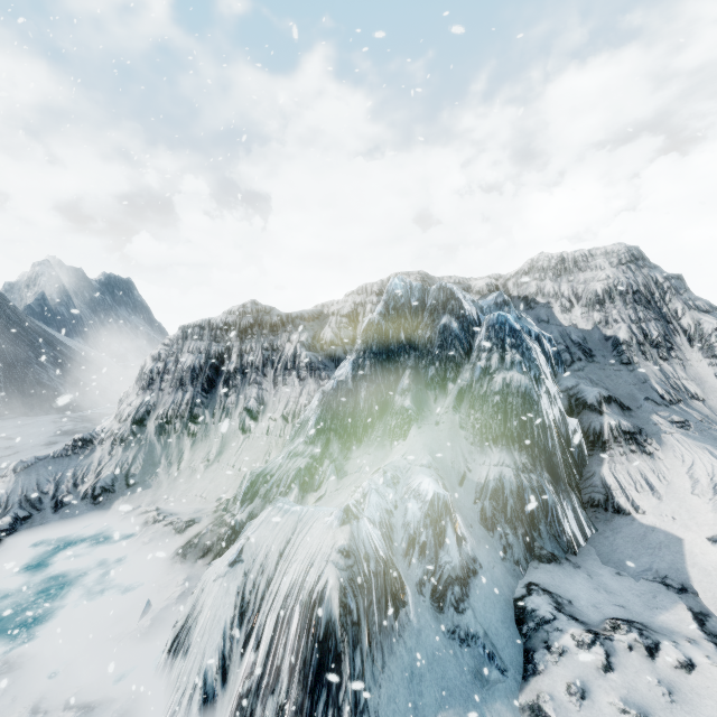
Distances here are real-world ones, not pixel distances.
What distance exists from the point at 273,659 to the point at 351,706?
913 mm

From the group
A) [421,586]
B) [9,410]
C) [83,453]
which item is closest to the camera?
[421,586]

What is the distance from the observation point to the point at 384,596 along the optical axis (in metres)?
3.90

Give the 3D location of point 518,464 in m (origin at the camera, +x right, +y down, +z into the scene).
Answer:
(2.81, 1.86, 6.31)

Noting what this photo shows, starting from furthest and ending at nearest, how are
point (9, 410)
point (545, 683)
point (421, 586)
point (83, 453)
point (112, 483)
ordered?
point (9, 410) > point (83, 453) > point (112, 483) > point (421, 586) > point (545, 683)

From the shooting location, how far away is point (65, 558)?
7.00 m

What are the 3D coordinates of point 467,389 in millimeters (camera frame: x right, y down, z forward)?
(2473, 698, 8117)

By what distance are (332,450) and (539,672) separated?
4790 mm

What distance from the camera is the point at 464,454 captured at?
6.71 m

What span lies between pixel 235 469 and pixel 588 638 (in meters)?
8.05

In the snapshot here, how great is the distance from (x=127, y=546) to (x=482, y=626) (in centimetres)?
675

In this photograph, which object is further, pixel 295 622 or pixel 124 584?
pixel 124 584

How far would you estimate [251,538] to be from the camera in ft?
15.9

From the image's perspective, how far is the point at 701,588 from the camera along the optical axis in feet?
14.5

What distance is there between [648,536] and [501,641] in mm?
3108

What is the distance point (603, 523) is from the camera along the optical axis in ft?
19.1

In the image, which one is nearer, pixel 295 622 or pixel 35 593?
pixel 295 622

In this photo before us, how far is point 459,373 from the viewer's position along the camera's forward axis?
865 cm

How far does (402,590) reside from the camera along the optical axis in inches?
165

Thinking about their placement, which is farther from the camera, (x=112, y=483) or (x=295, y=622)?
(x=112, y=483)

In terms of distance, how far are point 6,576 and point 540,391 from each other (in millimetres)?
10897

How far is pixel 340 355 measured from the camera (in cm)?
1218

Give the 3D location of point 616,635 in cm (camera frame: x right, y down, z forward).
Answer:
(271, 291, 376)
